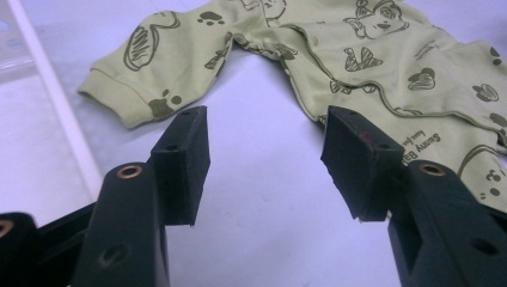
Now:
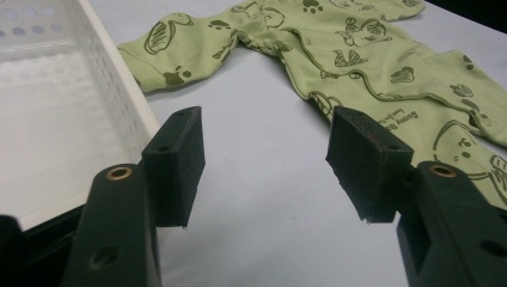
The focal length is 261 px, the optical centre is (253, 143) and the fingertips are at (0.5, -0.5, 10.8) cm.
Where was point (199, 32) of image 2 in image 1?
[187, 34]
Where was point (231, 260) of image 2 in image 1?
out of view
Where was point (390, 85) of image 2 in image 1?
[407, 93]
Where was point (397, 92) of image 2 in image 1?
[417, 106]
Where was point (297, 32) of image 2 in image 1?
[301, 31]
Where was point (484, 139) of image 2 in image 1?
out of view
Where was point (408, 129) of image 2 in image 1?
[429, 156]
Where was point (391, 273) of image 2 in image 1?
out of view
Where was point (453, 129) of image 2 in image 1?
[481, 157]
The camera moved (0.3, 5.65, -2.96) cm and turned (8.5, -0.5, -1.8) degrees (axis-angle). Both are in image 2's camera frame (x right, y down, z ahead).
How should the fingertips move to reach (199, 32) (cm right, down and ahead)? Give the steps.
Match in image 1: (187, 34)
Lens distortion: small
Without the rotation = (187, 34) rotated by (-8.5, 0.5, 1.8) degrees = (195, 75)
Disparity in y = 75 − 32 = 43 px
Pixels from centre = 75 − 143 = -68 px
Depth = (focal length × move down − pixels from centre × move ahead) / disparity = (261 × 5.65 − (-68) × (-2.96)) / 43 = (1474.65 − 201.28) / 43 = 1273.37 / 43 = 29.6 cm
Right of the camera ≈ -6.2 cm
Down from the camera ≈ -12.7 cm
Offset = (right, down, depth) − fingertips = (-6.2, -12.7, 29.6) − (0.5, -0.5, 10.8) = (-6.7, -12.2, 18.8) cm
Between the fingers? no
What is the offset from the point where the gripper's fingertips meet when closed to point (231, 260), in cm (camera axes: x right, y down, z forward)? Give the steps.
Match in image 1: out of view, so can't triangulate
Estimated depth ≈ 14.3 cm
Right of the camera = (x − centre x) × depth / focal length = (231 − 253) × 14.3 / 261 = -1.2 cm
Down from the camera = (y − centre y) × depth / focal length = (260 − 143) × 14.3 / 261 = 6.4 cm
Offset = (right, down, depth) − fingertips = (-1.2, 6.4, 14.3) − (0.5, -0.5, 10.8) = (-1.7, 6.9, 3.5) cm
Between the fingers? no
